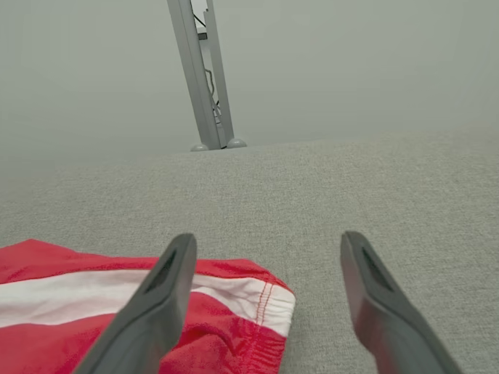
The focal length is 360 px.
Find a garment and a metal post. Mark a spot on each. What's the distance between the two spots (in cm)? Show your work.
Garment: pixel (17, 350), depth ≈ 15.1 cm
Metal post: pixel (194, 38), depth ≈ 60.4 cm
Offset across the image ≈ 34.8 cm
Depth offset = 60.4 - 15.1 = 45.3 cm
Straight-line distance = √(offset across the image² + depth offset²) = √(34.8² + 45.3²) = 57.1 cm
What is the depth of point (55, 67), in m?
0.620
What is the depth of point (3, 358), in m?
0.150
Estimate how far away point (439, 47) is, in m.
0.611
